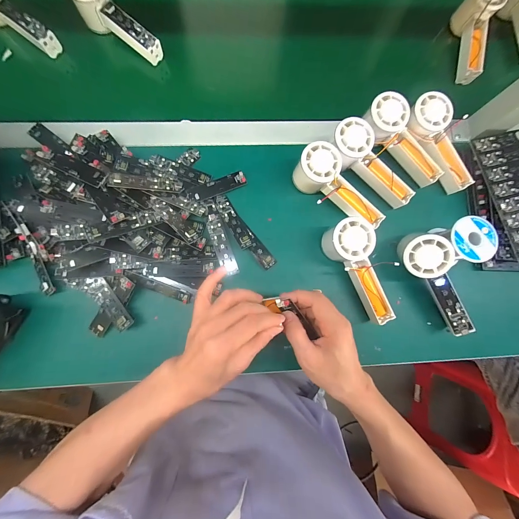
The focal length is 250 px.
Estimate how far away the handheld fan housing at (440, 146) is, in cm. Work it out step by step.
Edge pixels: (424, 93), (452, 194)
Physical size: about 15.9 cm
Size in the image = sqrt((452 - 424)^2 + (194 - 93)^2) = 105 px
Depth = focal length * physical size / size in the image = 250 * 15.9 / 105 = 37.9 cm
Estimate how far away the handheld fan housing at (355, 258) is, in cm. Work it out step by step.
Edge pixels: (331, 227), (394, 319)
Physical size: about 15.9 cm
Size in the image = sqrt((394 - 331)^2 + (319 - 227)^2) = 112 px
Depth = focal length * physical size / size in the image = 250 * 15.9 / 112 = 35.5 cm
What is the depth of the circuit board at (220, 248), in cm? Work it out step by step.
Edge pixels: (210, 214), (231, 275)
Physical size: about 9.4 cm
Size in the image = sqrt((231 - 210)^2 + (275 - 214)^2) = 65 px
Depth = focal length * physical size / size in the image = 250 * 9.4 / 65 = 36.2 cm
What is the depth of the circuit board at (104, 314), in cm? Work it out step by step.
Edge pixels: (120, 275), (102, 337)
Physical size: about 8.7 cm
Size in the image = sqrt((120 - 102)^2 + (337 - 275)^2) = 65 px
Depth = focal length * physical size / size in the image = 250 * 8.7 / 65 = 33.5 cm
